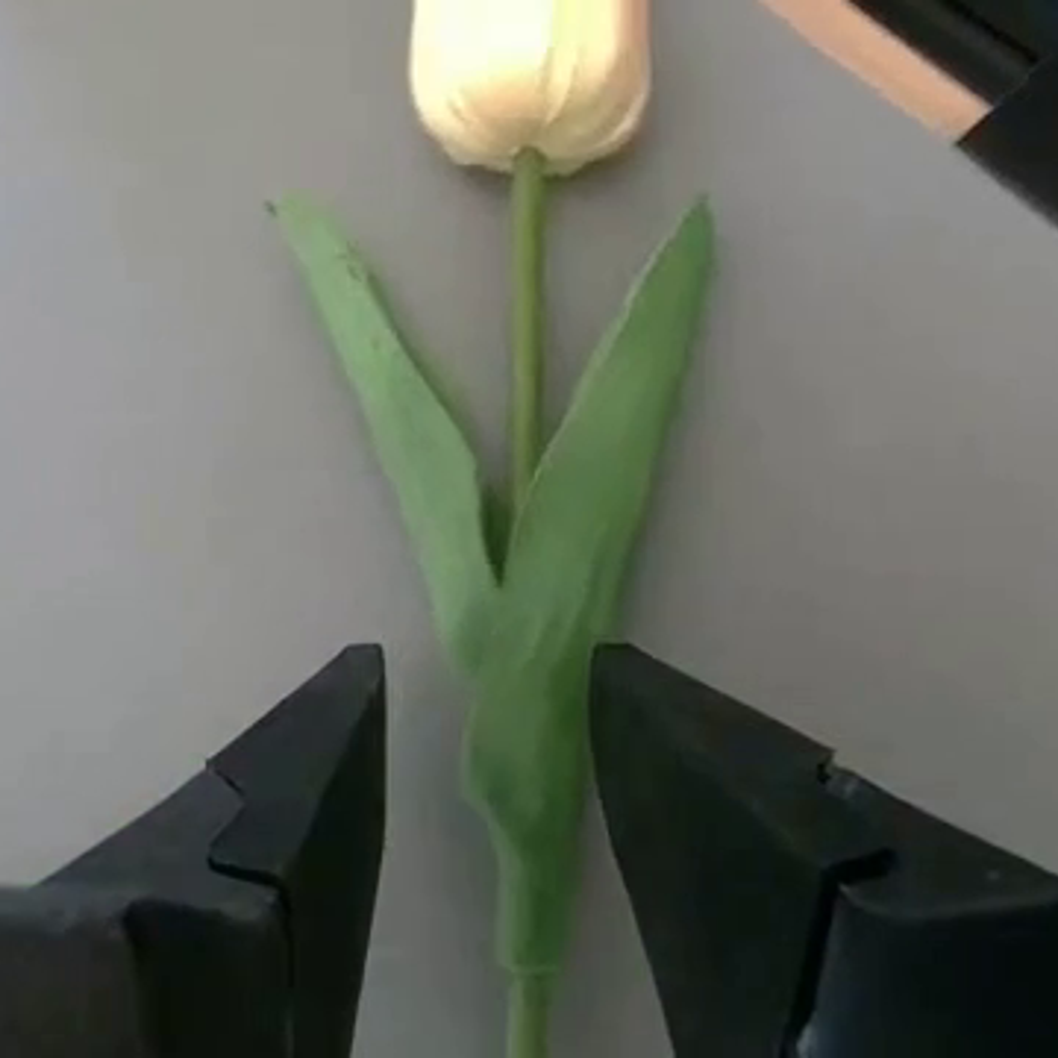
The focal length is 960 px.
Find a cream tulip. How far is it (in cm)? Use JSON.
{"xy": [527, 72], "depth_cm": 12.8}
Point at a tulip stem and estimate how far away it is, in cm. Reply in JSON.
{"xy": [527, 166], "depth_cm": 13.6}
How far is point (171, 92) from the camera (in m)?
0.154
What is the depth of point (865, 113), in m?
0.145
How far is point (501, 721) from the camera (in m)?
0.113
